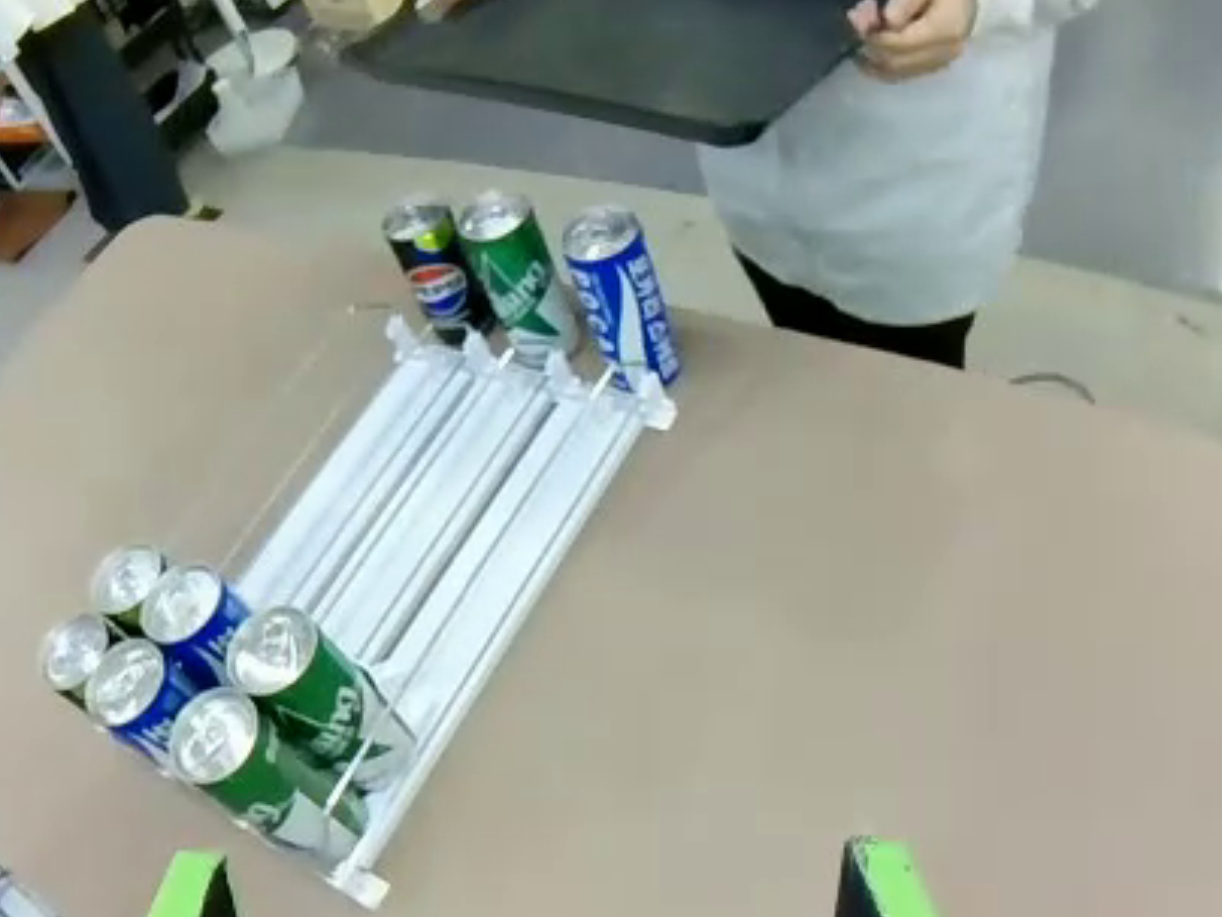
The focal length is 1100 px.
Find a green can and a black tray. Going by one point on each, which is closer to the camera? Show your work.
Green can: at (316, 694), depth ≈ 54.5 cm
Black tray: at (688, 34), depth ≈ 73.9 cm
Comparison: 54.5 < 73.9
Closer to the camera: green can
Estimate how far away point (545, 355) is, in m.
0.784
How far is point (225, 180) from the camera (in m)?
2.911
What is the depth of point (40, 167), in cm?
324.2
